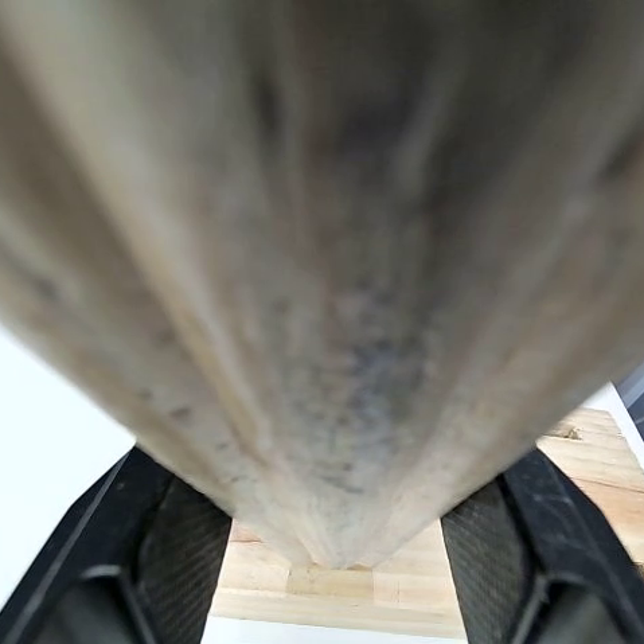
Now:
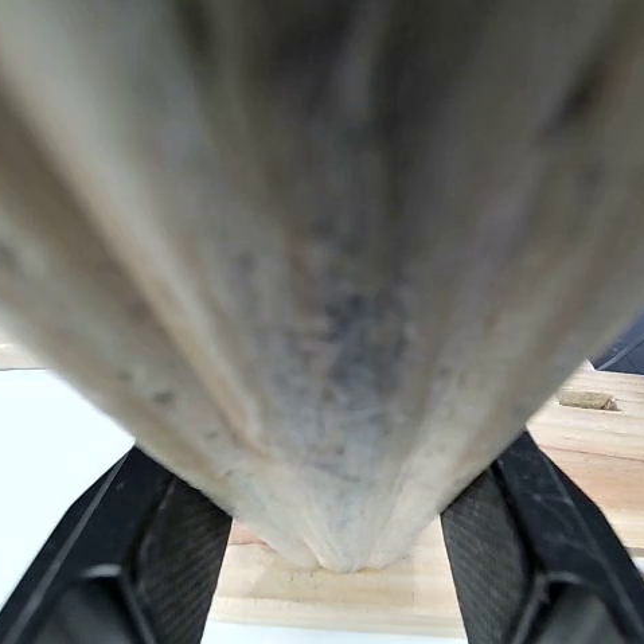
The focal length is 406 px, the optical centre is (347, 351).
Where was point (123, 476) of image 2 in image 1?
on the gripper
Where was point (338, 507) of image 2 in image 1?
moved
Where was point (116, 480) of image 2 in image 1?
on the gripper
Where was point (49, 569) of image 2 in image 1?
on the gripper
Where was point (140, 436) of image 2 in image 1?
on the gripper
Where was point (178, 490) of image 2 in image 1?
on the gripper
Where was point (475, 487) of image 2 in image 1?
on the gripper
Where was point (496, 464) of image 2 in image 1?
on the gripper
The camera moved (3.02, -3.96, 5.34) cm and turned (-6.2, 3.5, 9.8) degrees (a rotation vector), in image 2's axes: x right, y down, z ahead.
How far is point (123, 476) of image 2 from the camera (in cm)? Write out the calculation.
Same point in image 1: it moves with the camera, so can't triangulate
Depth by eye ~ 6.3 cm
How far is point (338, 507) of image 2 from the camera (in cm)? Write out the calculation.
Same point in image 1: it moved, so can't triangulate
Depth by eye ~ 6.8 cm
